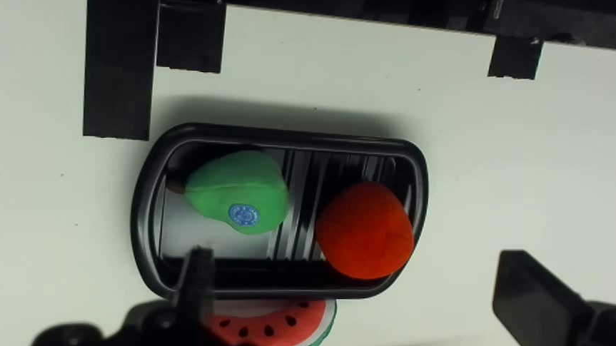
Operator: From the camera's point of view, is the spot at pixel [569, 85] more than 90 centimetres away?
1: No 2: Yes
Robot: 1
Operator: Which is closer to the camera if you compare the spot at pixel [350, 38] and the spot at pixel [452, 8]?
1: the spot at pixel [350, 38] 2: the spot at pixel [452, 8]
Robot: 1
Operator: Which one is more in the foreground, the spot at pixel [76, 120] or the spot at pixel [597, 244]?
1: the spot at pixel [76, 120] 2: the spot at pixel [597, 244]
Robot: 1
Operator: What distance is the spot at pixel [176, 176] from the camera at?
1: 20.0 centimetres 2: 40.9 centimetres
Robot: 2
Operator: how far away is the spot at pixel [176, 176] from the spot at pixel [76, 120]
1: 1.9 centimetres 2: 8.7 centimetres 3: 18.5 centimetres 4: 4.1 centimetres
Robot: 2
